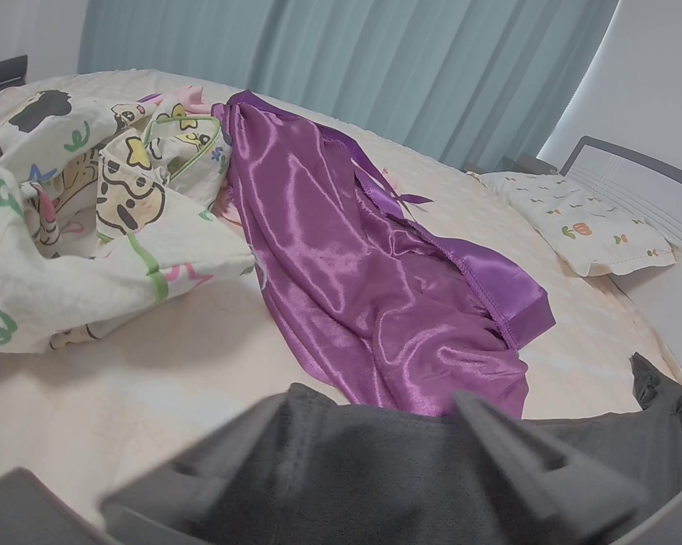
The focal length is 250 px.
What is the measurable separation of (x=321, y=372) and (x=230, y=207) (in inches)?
5.29

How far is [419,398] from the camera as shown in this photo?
0.098m

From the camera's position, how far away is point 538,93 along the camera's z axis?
913 millimetres

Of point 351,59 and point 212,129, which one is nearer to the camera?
point 212,129

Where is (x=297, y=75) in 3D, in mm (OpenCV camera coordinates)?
(-242, -992, 1075)

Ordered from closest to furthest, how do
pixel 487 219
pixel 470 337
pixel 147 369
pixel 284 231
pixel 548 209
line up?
pixel 147 369, pixel 470 337, pixel 284 231, pixel 487 219, pixel 548 209

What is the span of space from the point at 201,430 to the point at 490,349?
0.449ft

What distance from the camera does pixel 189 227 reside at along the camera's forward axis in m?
0.094

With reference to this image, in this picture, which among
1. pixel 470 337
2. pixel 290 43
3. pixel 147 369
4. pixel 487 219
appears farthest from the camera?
pixel 290 43

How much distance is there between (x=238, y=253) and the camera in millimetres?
89

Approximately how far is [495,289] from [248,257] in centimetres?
13.9

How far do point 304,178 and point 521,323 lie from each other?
0.551ft

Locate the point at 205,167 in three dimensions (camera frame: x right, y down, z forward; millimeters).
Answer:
(-91, -69, 151)

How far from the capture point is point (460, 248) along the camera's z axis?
0.516 feet

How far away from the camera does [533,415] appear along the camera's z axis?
0.126 metres

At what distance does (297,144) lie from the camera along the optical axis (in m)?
0.174

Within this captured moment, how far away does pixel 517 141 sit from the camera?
3.666 feet

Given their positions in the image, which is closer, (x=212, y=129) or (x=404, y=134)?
(x=212, y=129)

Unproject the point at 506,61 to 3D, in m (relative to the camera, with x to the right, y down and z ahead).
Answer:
(0.804, -1.077, 0.863)

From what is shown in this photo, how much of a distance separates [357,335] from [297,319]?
0.101 ft

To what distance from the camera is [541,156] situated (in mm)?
1070

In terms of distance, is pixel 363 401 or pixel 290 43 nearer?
pixel 363 401

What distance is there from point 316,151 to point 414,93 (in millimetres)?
1262
